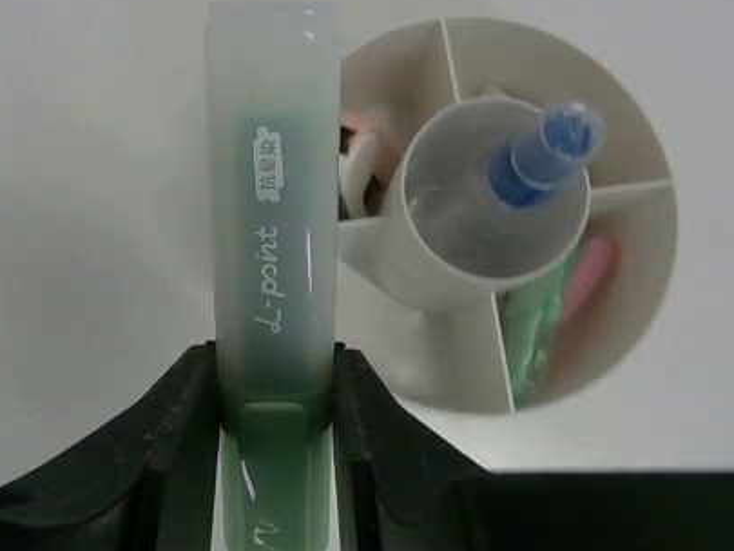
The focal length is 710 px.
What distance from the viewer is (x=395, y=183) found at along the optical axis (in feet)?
0.787

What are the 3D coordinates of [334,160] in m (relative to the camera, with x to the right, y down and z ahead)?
(-0.006, -0.021, 0.129)

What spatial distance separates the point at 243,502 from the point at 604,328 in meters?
0.183

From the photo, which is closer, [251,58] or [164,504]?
[164,504]

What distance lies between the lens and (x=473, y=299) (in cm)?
25.8

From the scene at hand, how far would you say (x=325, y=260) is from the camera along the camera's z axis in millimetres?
133

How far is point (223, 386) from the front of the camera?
5.40 inches

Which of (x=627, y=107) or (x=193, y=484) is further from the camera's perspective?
(x=627, y=107)

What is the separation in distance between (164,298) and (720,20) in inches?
12.87

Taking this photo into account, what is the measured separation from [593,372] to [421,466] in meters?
0.194

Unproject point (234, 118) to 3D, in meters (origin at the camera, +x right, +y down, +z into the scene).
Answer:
(-0.023, -0.027, 0.121)

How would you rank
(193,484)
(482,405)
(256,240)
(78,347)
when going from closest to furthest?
(193,484) → (256,240) → (482,405) → (78,347)

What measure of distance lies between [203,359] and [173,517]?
48 mm

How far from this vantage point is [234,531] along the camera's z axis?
5.73 inches

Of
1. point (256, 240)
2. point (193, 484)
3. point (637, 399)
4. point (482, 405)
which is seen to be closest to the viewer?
point (193, 484)

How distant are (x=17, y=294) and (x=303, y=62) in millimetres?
260

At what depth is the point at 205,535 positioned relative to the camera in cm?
11.5

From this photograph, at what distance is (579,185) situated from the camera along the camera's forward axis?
0.777ft

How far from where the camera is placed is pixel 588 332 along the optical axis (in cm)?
28.7

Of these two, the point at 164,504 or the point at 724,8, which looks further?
the point at 724,8

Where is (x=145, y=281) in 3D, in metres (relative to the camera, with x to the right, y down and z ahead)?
(-0.106, 0.003, 0.331)

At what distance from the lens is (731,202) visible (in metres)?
0.375

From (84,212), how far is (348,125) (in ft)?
0.496
